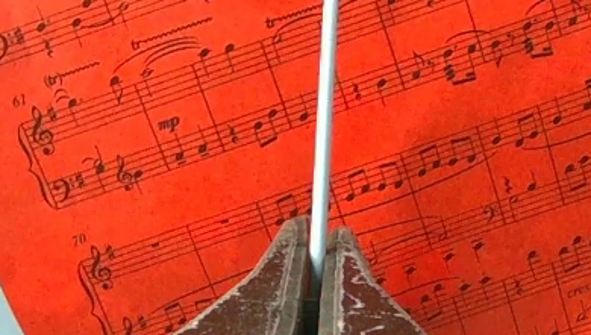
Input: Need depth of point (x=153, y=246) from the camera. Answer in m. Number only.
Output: 0.176
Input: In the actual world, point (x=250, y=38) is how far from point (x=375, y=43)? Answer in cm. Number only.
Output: 3.2
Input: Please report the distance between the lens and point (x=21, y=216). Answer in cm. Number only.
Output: 18.0
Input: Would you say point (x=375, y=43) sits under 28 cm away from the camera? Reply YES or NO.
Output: YES
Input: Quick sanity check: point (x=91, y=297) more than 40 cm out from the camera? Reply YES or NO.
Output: NO
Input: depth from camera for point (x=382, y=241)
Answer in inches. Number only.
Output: 7.0
